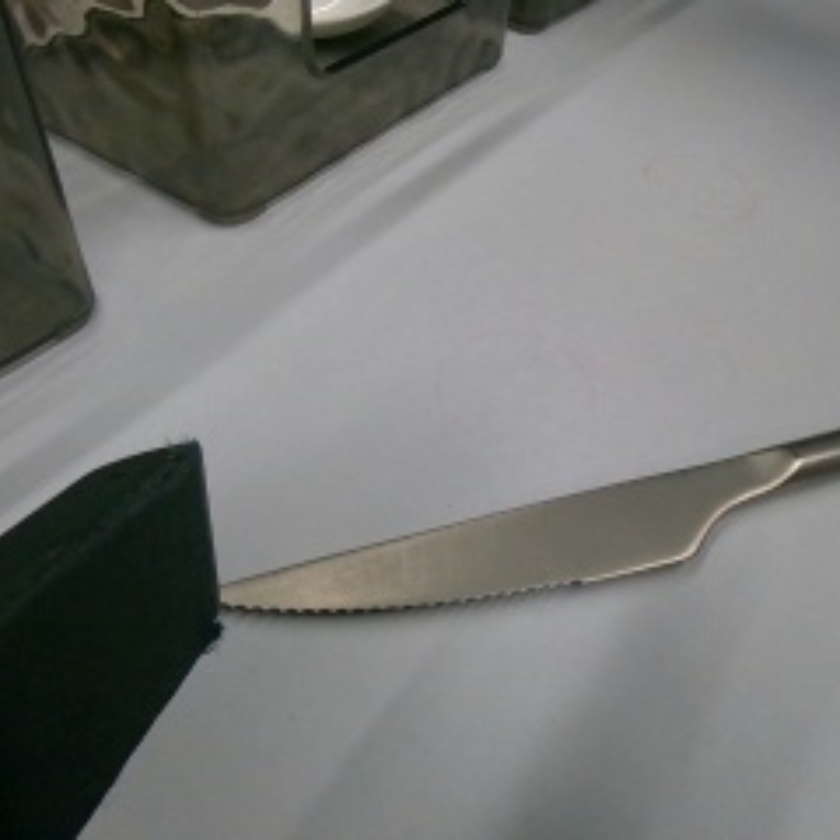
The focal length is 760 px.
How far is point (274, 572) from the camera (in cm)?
14.9
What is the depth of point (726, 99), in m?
0.31
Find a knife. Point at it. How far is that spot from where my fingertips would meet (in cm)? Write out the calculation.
Where the fingertips would meet: at (579, 470), depth ≈ 11.4 cm
Knife: at (624, 530), depth ≈ 16.8 cm
Forward = object depth - fingertip depth = 16.8 - 11.4 = 5.4 cm
Right of the fingertips ≈ 1.5 cm
Down from the fingertips ≈ 1.7 cm
Distance = √(forward² + right² + down²) = √(5.4² + 1.5² + 1.7²) = 5.9 cm
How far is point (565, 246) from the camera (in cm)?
23.0
